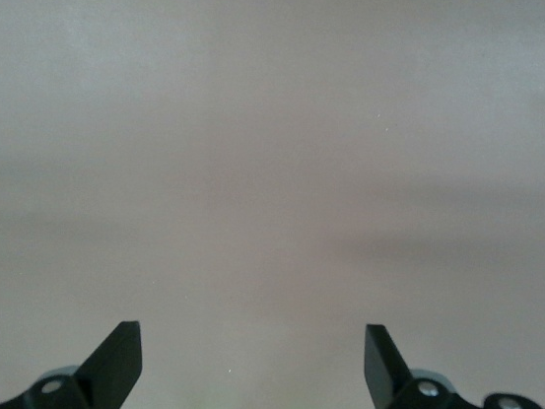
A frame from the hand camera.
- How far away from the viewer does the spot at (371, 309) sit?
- About 24.8 in from the camera.
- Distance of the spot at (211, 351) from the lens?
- It's 26.1 in away.
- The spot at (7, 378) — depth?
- Close to 27.3 in.
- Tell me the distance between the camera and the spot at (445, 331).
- Maybe 25.0 in.
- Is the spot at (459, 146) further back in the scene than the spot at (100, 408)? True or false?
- True
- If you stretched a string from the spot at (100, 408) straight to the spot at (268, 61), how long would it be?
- The distance is about 19.4 in.
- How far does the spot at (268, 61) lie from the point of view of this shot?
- Estimated at 21.0 in.
